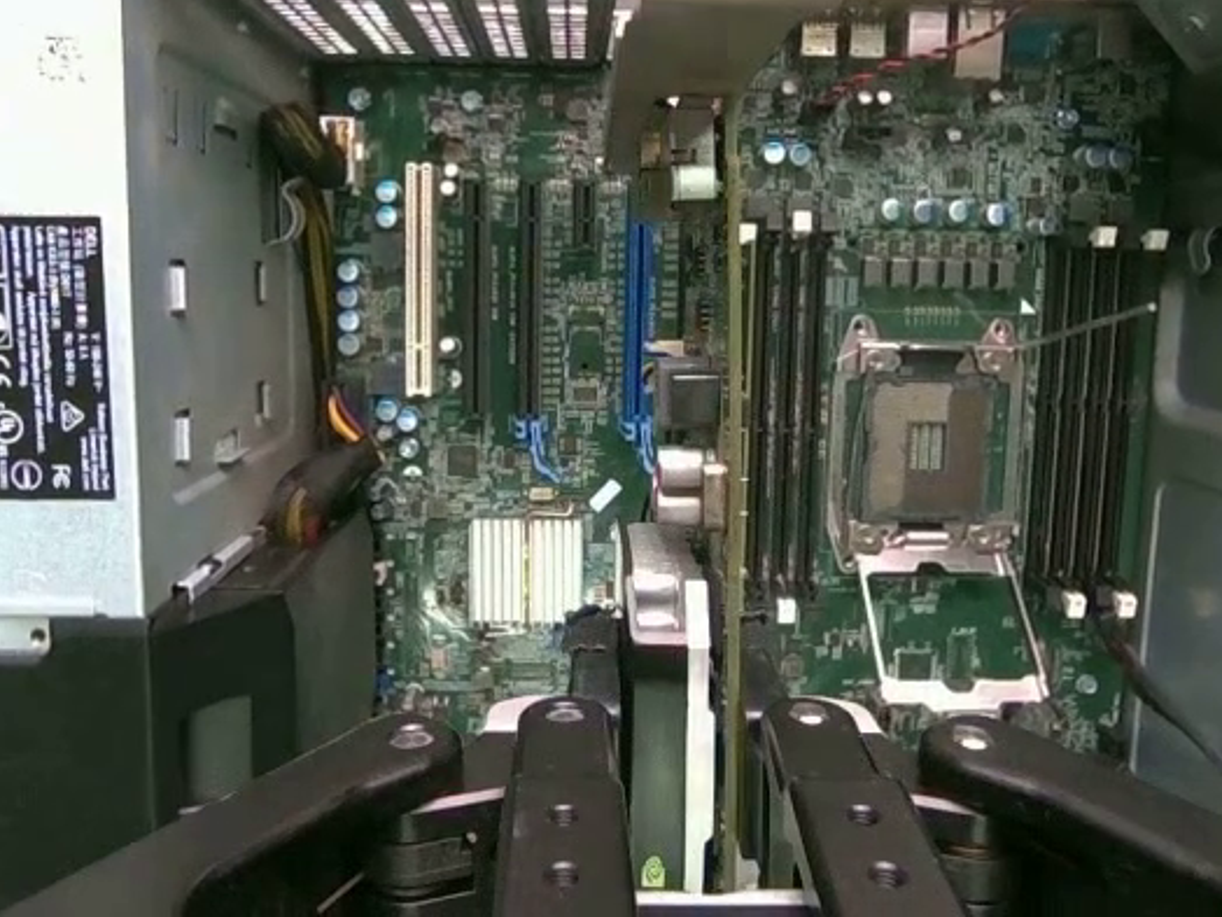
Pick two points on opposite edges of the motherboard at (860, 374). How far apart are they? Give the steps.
Actual size ≈ 31.9 cm
Edge pixels: (336, 359), (1147, 383)
Size in the image = √((1147 − 336)² + (383 − 359)²) = 811 px
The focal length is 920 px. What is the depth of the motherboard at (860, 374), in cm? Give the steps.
Distance = focal length × actual size / size in the image = 920 × 31.9 / 811 = 36.2 cm
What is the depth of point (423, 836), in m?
0.098
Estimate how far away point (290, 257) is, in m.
0.322
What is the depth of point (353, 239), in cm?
34.6
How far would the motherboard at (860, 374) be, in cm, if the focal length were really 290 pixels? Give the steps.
Distance = focal length × actual size / size in the image = 290 × 31.9 / 811 = 11.4 cm
